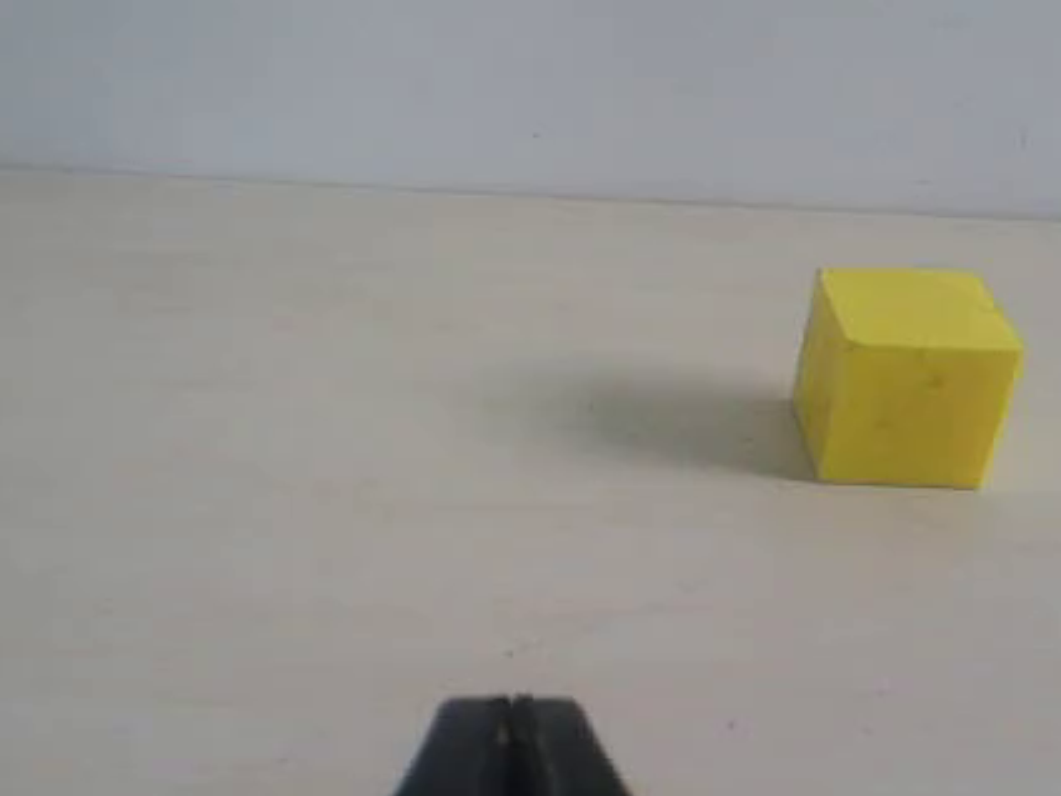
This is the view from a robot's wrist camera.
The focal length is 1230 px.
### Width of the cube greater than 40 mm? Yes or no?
Yes

